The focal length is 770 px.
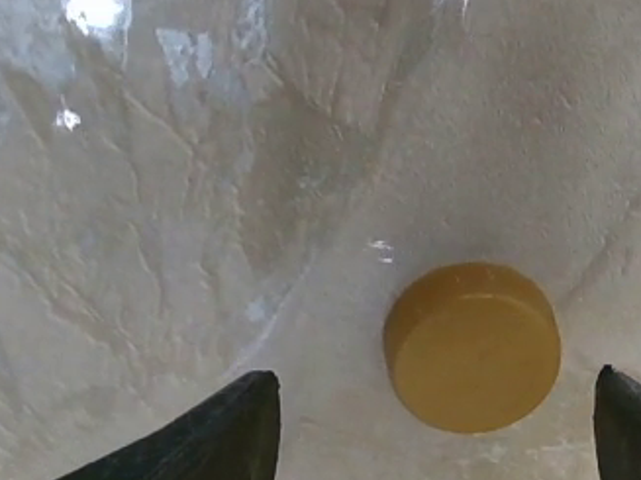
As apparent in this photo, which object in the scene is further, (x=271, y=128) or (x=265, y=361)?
(x=265, y=361)

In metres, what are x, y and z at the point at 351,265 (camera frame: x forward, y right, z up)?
(0.172, 0.007, -0.006)

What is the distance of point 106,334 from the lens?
18.2cm

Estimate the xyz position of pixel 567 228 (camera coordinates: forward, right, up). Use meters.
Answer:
(0.165, 0.054, 0.003)

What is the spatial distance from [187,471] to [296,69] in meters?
0.084

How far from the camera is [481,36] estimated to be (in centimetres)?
14.9

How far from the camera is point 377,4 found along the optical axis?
0.148 metres

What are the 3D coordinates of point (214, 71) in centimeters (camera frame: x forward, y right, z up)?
(15.5, -2.0, 3.2)

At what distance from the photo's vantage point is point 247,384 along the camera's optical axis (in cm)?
13.6

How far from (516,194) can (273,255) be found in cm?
5.4

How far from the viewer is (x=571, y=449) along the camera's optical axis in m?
0.191

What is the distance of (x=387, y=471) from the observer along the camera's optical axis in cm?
19.7

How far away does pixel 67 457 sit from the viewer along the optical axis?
0.649 feet

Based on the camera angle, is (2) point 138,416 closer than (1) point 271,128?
No

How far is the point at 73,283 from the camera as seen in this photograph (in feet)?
0.580

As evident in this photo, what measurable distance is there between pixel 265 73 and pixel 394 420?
0.292 feet

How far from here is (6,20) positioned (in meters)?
0.154

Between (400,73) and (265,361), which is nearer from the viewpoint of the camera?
(400,73)

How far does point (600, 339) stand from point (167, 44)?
0.378 ft

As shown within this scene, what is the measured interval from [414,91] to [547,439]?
0.318 ft
